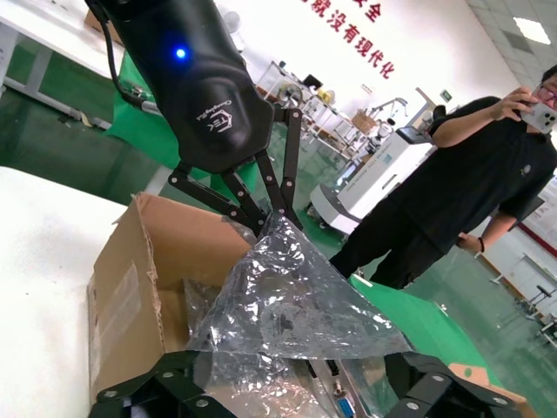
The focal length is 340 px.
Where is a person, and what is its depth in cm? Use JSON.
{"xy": [452, 175], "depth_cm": 149.3}
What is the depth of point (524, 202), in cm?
152.1
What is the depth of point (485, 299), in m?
5.370
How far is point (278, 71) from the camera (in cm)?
579.6
